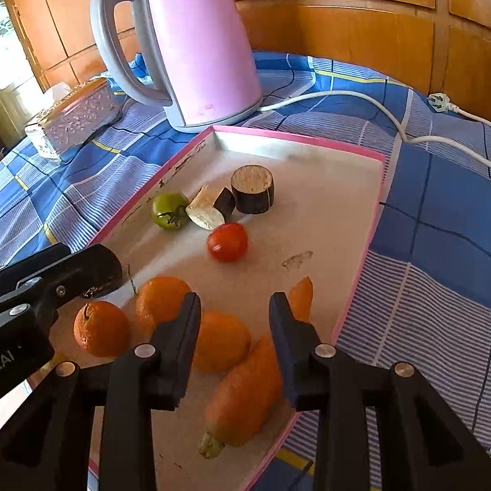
Query: In a top-to-bottom list of what's in the photo, would the carrot be placed ahead of the pink kettle?
Result: no
Query: Which side border of the image, right or left, has less space between it and the green tomato located at (168, 209)?
Result: left
Query: If the camera's near clipping plane were pushed steadily outward, which of the pink kettle or the carrot would get clipped first?
Result: the carrot
Query: Would the camera flash's light be weaker by the time it reached the pink kettle than at the carrot?
Result: yes
Query: If the green tomato located at (168, 209) and the carrot were packed in a box in reverse order from how the photo shows them, which side would the green tomato located at (168, 209) be on, right or left?
Result: right
